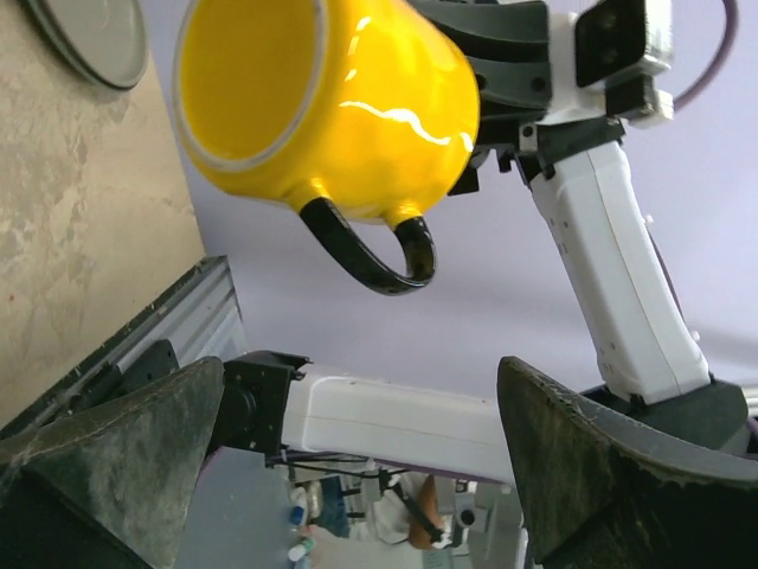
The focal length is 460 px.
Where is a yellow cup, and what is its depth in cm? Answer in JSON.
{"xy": [333, 109], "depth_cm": 12.8}
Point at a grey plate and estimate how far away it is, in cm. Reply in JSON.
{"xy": [98, 34], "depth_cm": 37.7}
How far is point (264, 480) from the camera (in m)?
0.675
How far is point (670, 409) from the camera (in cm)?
30.7
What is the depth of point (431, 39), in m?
0.161
